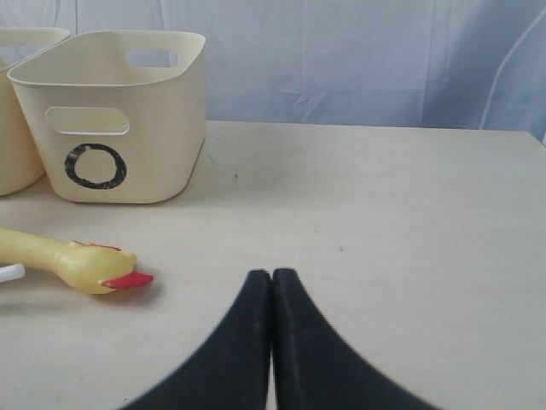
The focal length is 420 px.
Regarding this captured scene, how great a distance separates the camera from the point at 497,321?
0.351m

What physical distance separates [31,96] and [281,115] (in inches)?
18.73

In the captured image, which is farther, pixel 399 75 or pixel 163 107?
pixel 399 75

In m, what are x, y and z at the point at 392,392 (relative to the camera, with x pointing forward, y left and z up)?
(0.062, -0.017, -0.030)

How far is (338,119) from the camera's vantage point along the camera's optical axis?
811 millimetres

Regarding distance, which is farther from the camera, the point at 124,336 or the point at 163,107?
the point at 163,107

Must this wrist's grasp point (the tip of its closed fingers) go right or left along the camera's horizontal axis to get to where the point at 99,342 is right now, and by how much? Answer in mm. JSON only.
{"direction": "left", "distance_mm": 133}

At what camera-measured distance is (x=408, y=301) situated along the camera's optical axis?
36.7 centimetres

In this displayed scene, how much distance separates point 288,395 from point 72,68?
56.8cm

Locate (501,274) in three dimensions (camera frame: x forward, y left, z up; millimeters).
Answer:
(397, -215, -82)

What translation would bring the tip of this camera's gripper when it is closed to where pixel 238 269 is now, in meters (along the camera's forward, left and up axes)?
(0.278, 0.031, -0.046)

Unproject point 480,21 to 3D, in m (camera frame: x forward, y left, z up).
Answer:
(0.720, -0.355, 0.279)

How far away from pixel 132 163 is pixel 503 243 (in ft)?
1.302

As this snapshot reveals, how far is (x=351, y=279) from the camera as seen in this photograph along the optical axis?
0.388 meters

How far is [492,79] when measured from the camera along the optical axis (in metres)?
0.774

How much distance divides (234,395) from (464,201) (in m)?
0.498

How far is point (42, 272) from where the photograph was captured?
39.1 cm

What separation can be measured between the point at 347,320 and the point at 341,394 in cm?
30.3

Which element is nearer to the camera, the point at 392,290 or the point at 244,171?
the point at 392,290

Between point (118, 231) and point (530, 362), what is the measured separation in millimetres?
388

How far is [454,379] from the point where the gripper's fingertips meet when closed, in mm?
251

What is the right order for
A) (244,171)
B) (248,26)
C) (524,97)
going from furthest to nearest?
(524,97) > (248,26) > (244,171)

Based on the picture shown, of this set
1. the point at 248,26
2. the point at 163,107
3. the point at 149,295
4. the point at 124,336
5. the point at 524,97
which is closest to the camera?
the point at 124,336

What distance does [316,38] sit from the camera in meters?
0.735

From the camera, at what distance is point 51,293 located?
37.1cm

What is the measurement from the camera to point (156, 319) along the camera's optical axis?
1.140 ft

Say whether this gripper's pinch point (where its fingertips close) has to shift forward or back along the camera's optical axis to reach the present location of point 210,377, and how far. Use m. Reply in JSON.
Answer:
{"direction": "back", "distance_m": 0.053}
